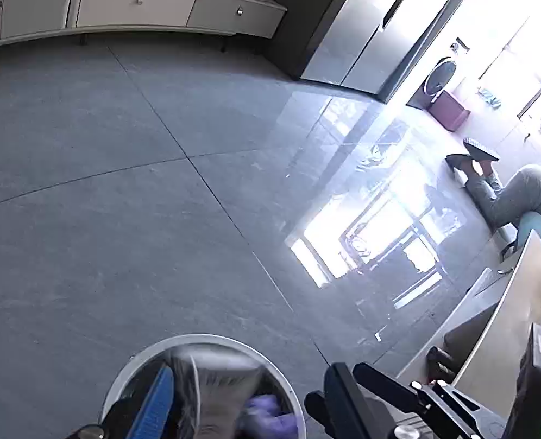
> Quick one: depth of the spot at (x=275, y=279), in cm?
83.0 centimetres.
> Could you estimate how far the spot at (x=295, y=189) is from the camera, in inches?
44.3 inches.
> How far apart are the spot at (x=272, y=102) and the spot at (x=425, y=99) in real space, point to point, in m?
2.130 metres.
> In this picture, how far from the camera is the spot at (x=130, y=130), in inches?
38.8 inches.
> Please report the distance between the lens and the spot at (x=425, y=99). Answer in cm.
288.4 centimetres.
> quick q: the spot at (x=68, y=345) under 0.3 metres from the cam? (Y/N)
N.
